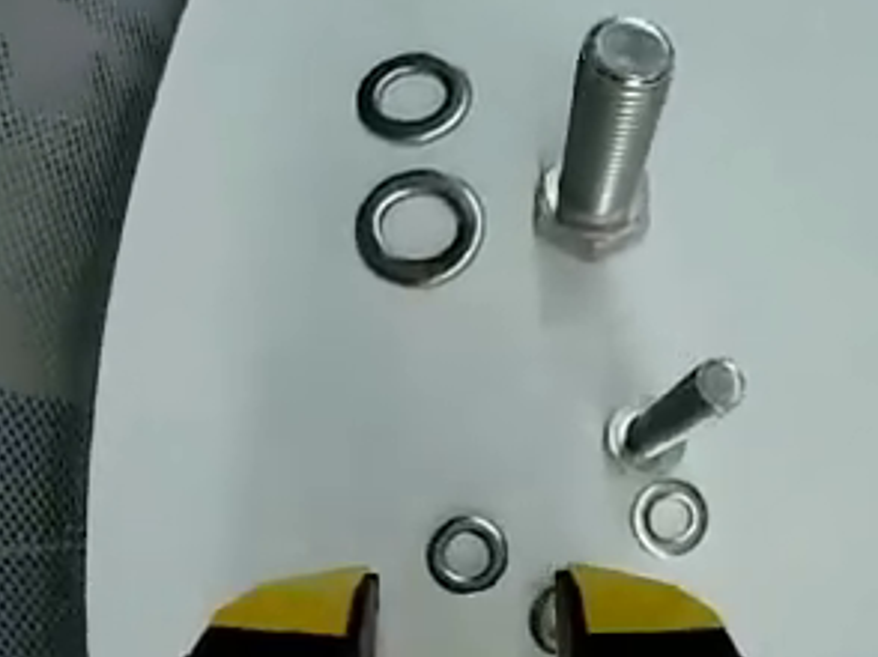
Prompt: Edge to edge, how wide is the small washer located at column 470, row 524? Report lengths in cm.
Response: 1.9 cm

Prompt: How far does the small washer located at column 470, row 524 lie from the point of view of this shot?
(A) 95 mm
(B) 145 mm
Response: (B)

